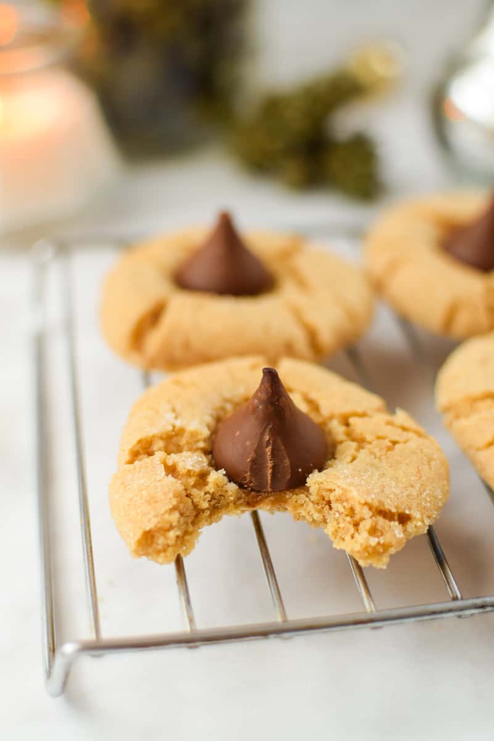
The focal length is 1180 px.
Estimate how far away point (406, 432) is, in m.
0.229
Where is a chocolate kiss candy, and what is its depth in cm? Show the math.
Position in the image: (269, 441)
Edges: (264, 489), (274, 368)
Size in pixels = √((274 - 264)² + (489 - 368)²) = 121 px
Real size ≈ 2.2 cm
Depth = focal length · real size / size in pixels = 1180 · 2.2 / 121 = 21.5 cm
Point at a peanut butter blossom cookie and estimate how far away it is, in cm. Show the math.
Position in the image: (272, 460)
Edges: (121, 452), (446, 467)
Size in pixels = √((446 - 121)² + (467 - 452)²) = 325 px
Real size ≈ 6.0 cm
Depth = focal length · real size / size in pixels = 1180 · 6.0 / 325 = 21.8 cm
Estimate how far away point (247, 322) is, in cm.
25.3
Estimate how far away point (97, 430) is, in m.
0.258
